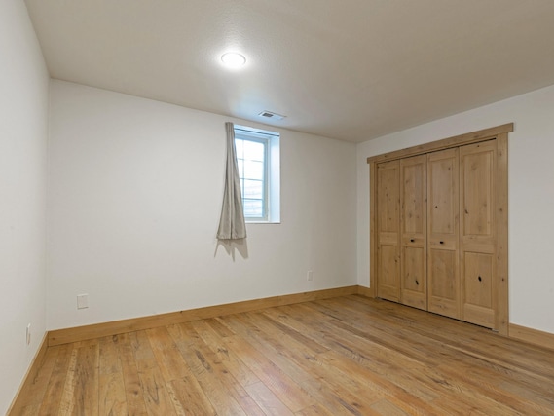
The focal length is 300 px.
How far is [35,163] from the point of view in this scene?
7.11 feet

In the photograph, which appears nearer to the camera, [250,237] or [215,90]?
[215,90]

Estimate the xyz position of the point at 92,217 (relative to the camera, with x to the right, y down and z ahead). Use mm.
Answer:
(-1771, 94, 2840)

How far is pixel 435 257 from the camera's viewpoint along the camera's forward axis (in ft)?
12.1

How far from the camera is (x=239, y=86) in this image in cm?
280

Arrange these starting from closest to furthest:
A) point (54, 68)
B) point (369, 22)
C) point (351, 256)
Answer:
1. point (369, 22)
2. point (54, 68)
3. point (351, 256)

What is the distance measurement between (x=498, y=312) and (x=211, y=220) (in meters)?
3.21

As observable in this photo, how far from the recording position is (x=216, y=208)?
3.55 m

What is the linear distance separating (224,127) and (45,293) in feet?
8.03

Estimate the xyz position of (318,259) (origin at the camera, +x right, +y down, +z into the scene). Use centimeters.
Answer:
(62, 76, 439)

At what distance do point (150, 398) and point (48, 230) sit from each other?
5.83ft

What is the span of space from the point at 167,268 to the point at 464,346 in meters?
2.99

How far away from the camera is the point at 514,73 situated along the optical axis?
2516 millimetres

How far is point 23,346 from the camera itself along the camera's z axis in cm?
186

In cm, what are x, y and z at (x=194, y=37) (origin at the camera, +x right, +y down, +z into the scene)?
(-57, -118, 205)

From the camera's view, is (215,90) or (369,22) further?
(215,90)

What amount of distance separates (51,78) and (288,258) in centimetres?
322

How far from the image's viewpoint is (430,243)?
375 centimetres

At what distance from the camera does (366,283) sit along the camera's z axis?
463cm

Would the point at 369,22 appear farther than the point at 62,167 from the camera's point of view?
No

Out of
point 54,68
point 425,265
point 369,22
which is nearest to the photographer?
point 369,22

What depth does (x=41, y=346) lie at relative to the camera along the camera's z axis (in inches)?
93.4

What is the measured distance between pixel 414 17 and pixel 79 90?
2872 mm
